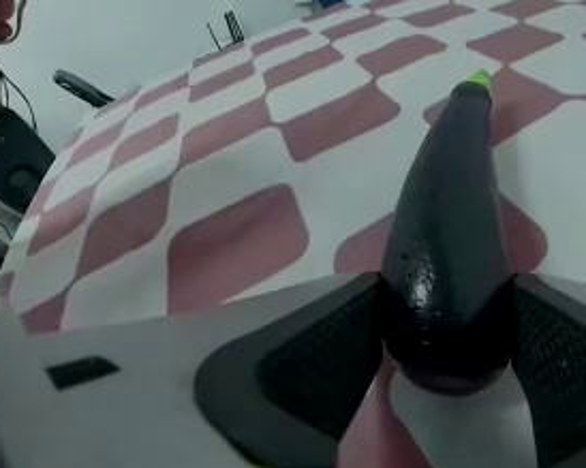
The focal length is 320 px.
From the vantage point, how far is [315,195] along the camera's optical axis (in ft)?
0.66

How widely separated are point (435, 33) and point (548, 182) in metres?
0.24

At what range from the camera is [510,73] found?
18.8 centimetres

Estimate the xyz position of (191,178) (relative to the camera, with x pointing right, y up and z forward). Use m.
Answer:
(-0.080, 0.040, 0.272)

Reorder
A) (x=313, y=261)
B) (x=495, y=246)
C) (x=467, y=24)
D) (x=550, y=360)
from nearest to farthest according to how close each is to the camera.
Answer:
(x=550, y=360)
(x=495, y=246)
(x=313, y=261)
(x=467, y=24)

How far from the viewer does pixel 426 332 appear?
0.321ft

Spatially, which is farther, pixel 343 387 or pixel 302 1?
pixel 302 1

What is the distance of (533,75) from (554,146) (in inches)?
3.42

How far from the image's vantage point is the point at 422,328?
0.10m

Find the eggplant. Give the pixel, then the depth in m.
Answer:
(452, 214), 0.106 m

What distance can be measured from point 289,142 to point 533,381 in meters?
0.21

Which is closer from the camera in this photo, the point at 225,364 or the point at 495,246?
the point at 225,364

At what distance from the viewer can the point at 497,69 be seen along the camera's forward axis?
19.8cm

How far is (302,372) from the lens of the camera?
0.283 ft

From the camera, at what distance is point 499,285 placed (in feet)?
0.31

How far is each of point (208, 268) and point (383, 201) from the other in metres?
0.10

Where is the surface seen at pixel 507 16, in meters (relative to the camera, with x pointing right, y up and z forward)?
(0.223, 0.236, 0.245)

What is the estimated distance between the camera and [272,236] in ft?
0.64
